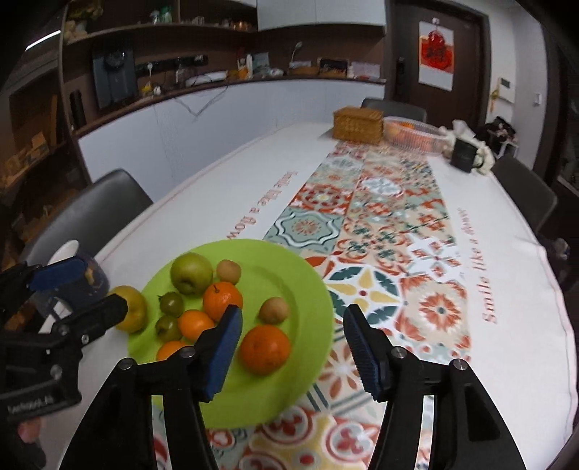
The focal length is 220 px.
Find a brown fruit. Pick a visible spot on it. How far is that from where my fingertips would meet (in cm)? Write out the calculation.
Where the fingertips would meet: at (294, 310), depth ≈ 12.9 cm
Brown fruit: at (274, 310), depth ≈ 20.1 cm
Ahead = object depth − fingertip depth = 20.1 − 12.9 = 7.2 cm
Right of the fingertips ≈ -1.8 cm
Down from the fingertips ≈ 2.1 cm
Total distance = √(ahead² + right² + down²) = √(7.2² + (-1.8)² + 2.1²) = 7.7 cm
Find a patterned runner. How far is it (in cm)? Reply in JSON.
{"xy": [368, 219], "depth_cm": 34.2}
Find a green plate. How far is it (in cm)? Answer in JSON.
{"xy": [272, 271], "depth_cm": 25.3}
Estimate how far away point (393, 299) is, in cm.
23.1
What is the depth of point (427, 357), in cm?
17.5
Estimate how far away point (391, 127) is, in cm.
64.8
